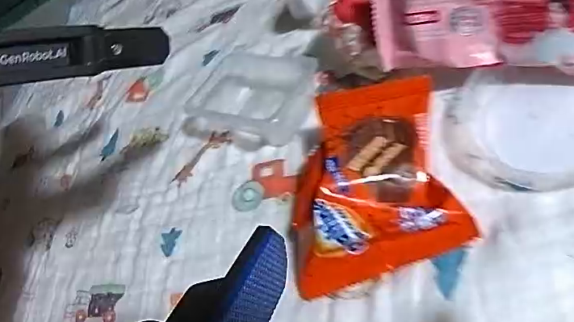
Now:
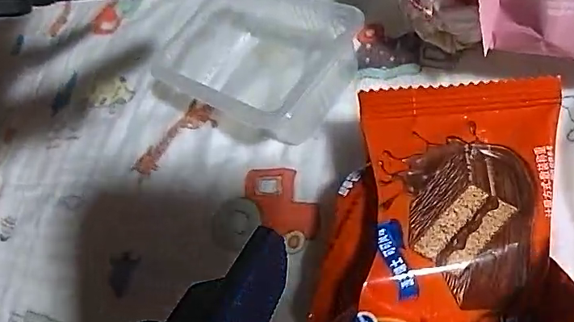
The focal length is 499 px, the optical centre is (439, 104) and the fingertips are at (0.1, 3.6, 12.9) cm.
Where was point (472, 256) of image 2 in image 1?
[380, 171]
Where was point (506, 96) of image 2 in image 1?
[398, 90]
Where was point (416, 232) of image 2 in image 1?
[348, 159]
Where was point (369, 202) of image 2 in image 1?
[323, 153]
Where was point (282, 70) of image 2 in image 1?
[270, 104]
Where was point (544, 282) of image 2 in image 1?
[426, 186]
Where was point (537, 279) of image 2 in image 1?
[421, 184]
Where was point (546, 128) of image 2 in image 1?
[423, 104]
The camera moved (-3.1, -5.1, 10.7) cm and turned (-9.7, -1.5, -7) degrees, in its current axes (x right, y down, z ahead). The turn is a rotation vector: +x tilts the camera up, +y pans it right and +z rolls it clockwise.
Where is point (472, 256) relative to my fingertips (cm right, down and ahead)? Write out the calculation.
Same point in image 1: (380, 171)
Lens distortion: small
With the camera's turn undone = (380, 171) rotated by (9.7, 1.5, 7) degrees = (391, 79)
Shift in y = 79 - 256 = -177 px
Pixels from centre = 79 - 104 = -25 px
Depth = (focal length * move down - pixels from centre * move ahead) / shift = (499 * (-5.1) - (-25) * 10.7) / (-177) = (-2544.9 - (-267.5)) / (-177) = -2277.4 / (-177) = 12.9 cm
Right of the camera = (x - centre x) * depth / focal length = (472 - 439) * 12.9 / 499 = 0.9 cm
Down from the camera = (y - centre y) * depth / focal length = (256 - 104) * 12.9 / 499 = 3.9 cm
From the fingertips = (right, down, depth) - fingertips = (0.9, 3.9, 12.9) - (0.1, 3.6, 12.9) = (0.8, 0.3, 0.0) cm
Between the fingers? yes
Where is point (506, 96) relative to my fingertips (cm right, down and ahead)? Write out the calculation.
Same point in image 1: (398, 90)
Lens distortion: small
With the camera's turn undone = (398, 90) rotated by (9.7, 1.5, 7) degrees = (418, 0)
Shift in y = 0 - 96 = -96 px
Pixels from centre = 0 - 104 = -104 px
Depth = (focal length * move down - pixels from centre * move ahead) / shift = (499 * (-5.1) - (-104) * 10.7) / (-96) = (-2544.9 - (-1112.8)) / (-96) = -1432.1 / (-96) = 14.9 cm
Right of the camera = (x - centre x) * depth / focal length = (506 - 439) * 14.9 / 499 = 2.0 cm
Down from the camera = (y - centre y) * depth / focal length = (96 - 104) * 14.9 / 499 = -0.2 cm
From the fingertips = (right, down, depth) - fingertips = (2.0, -0.2, 14.9) - (0.1, 3.6, 12.9) = (1.9, -3.8, 2.0) cm
Between the fingers? no
